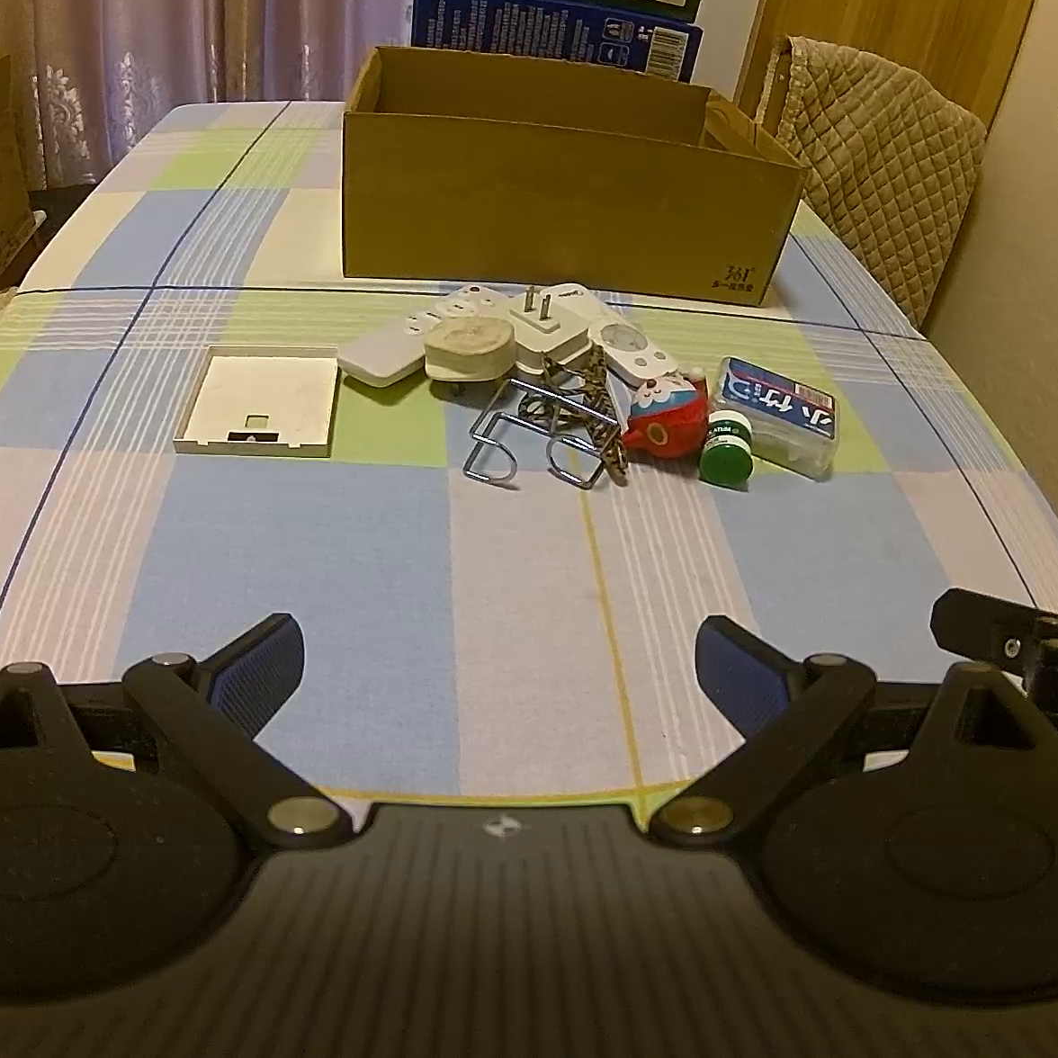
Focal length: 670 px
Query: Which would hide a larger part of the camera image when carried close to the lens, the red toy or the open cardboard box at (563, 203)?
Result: The open cardboard box.
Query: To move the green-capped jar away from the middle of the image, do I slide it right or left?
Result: Right.
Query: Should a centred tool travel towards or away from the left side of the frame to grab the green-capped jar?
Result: Away from.
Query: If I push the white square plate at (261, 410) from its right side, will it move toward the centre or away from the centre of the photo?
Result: Away from the centre.
